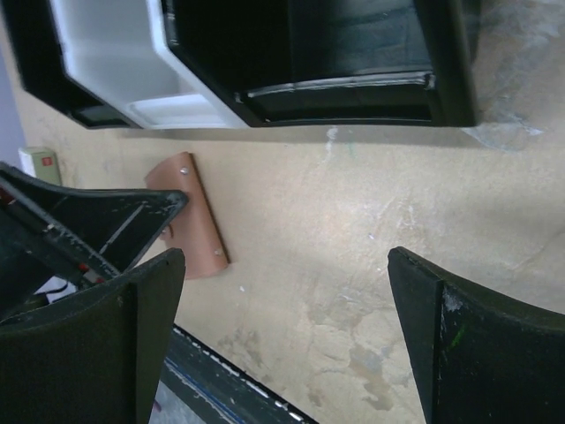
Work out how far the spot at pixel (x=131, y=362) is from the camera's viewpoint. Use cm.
~9.9 cm
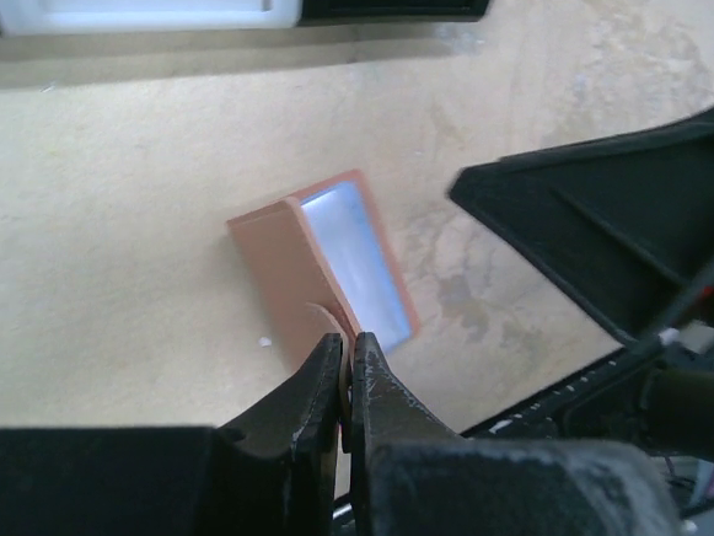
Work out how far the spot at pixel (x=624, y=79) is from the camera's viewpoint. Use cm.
~37.5 cm
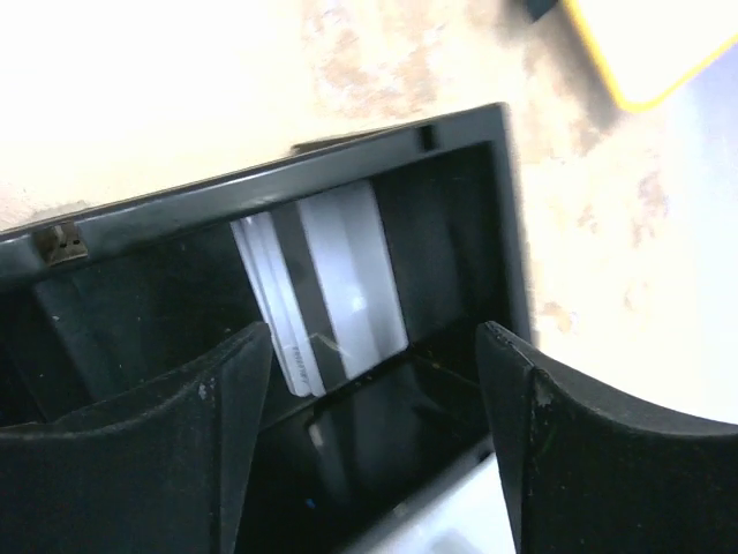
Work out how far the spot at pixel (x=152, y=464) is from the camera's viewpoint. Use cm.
~7.2 cm
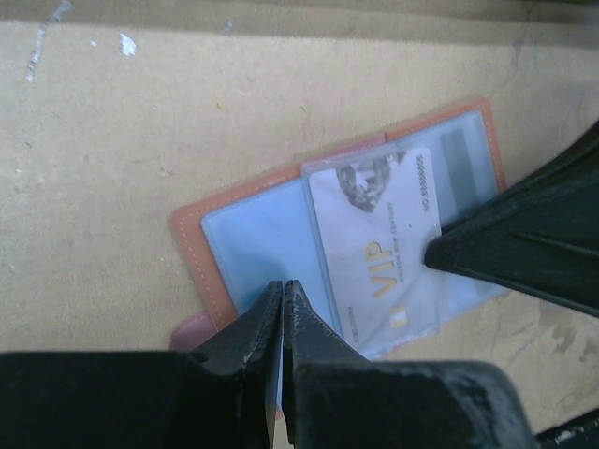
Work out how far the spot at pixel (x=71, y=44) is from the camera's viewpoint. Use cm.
~12.4 cm
